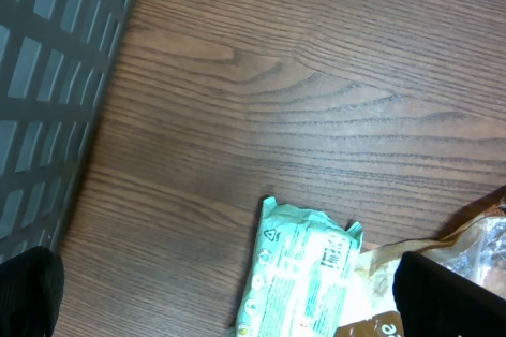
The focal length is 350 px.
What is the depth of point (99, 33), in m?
0.227
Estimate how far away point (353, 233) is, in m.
0.266
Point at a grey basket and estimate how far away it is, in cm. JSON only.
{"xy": [3, 20], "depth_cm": 13.0}
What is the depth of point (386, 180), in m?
0.275
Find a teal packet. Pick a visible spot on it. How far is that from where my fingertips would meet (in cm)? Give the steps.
Where the fingertips would meet: at (219, 267), depth ≈ 9.5 cm
Teal packet: at (306, 251), depth ≈ 25.7 cm
Forward = object depth - fingertip depth = 25.7 - 9.5 = 16.2 cm
Right of the fingertips ≈ 6.2 cm
Down from the fingertips ≈ 4.5 cm
Straight-line distance = √(forward² + right² + down²) = √(16.2² + 6.2² + 4.5²) = 17.9 cm
